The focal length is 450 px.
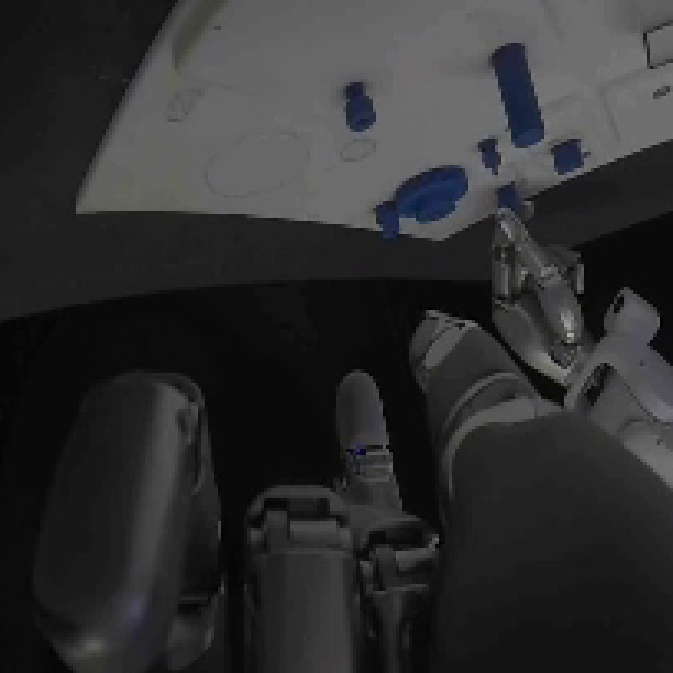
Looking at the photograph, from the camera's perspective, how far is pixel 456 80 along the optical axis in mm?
209

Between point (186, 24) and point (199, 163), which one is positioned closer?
point (186, 24)

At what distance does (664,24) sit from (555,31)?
0.054m

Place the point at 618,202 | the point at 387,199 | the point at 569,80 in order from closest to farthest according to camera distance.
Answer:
1. the point at 569,80
2. the point at 387,199
3. the point at 618,202

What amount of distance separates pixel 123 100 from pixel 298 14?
0.087 metres

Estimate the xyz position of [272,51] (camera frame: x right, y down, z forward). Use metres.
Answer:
(-0.029, -0.087, 0.165)

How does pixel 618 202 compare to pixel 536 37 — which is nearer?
pixel 536 37

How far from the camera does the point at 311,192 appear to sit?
0.323 m

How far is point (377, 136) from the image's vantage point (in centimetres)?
27.4

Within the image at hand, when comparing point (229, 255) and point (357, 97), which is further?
point (229, 255)

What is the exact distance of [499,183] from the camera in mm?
390

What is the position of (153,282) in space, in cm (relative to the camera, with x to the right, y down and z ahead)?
(-15.6, -4.1, 37.5)

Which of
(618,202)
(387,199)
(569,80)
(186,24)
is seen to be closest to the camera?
(186,24)

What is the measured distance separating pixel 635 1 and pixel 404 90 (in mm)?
119

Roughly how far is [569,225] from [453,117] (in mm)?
426

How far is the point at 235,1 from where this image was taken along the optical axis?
138 mm

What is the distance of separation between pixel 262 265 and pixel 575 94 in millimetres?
296

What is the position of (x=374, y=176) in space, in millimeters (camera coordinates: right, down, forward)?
(25, -95, 327)

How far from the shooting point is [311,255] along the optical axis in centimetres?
45.8

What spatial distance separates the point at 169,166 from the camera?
23.7cm

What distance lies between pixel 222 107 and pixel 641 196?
564 millimetres

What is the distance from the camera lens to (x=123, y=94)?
0.187m

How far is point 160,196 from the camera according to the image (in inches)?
10.23
